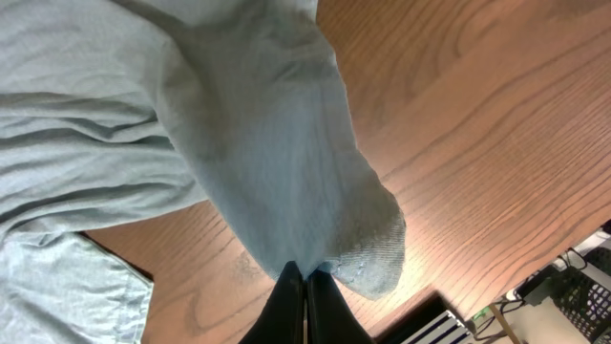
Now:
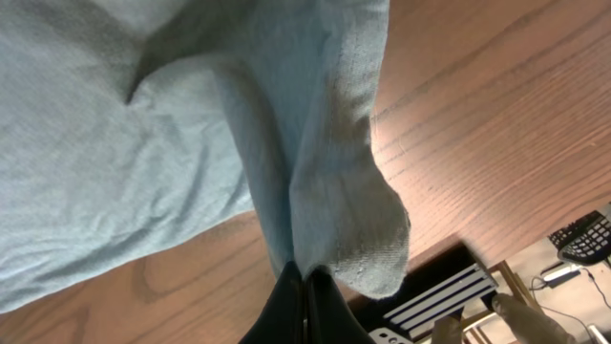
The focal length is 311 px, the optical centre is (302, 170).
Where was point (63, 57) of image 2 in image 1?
[183, 162]
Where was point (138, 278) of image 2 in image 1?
[190, 312]
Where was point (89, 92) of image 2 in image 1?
[191, 179]
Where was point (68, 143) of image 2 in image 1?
[172, 209]
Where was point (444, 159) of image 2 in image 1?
[408, 224]
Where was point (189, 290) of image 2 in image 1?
[225, 325]
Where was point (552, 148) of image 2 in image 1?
[486, 217]
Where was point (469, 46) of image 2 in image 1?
[409, 153]
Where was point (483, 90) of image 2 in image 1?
[425, 178]
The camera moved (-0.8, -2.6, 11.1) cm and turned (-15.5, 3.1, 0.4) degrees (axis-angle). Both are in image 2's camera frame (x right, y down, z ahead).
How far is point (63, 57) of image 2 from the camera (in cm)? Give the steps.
Same point in image 1: (183, 162)
Lens distortion: small
Corrected for the turn = (183, 162) rotated by (15.5, -3.1, -0.4) degrees = (157, 75)
Shift in x = 157 - 63 = 94 px
Pixels from centre = 157 - 302 = -145 px
Depth = (focal length * move right - pixels from centre * move ahead) / shift = (311 * (-0.8) - (-145) * 11.1) / 94 = (-248.8 - (-1609.5)) / 94 = 1360.7 / 94 = 14.5 cm
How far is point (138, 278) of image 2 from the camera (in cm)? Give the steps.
Same point in image 1: (190, 312)
Lens distortion: small
Corrected for the turn = (190, 312) rotated by (15.5, -3.1, -0.4) degrees = (181, 222)
Shift in y = 222 - 278 = -56 px
Pixels from centre = 222 - 170 = 52 px
Depth = (focal length * move down - pixels from centre * move ahead) / shift = (311 * (-2.6) - 52 * 11.1) / (-56) = (-808.6 - 577.2) / (-56) = -1385.8 / (-56) = 24.7 cm
